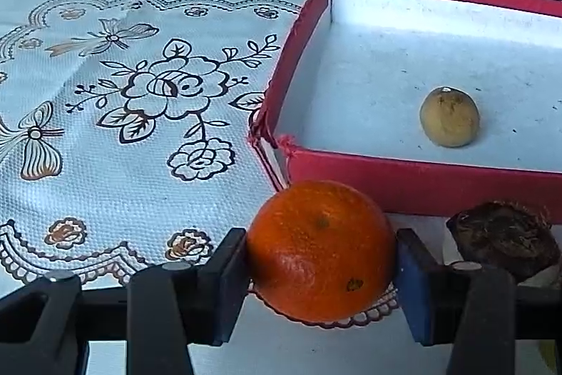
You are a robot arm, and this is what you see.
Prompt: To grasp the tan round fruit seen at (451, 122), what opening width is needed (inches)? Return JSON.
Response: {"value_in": 1.1}

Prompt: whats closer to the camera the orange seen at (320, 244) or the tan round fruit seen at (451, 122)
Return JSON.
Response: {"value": "orange"}

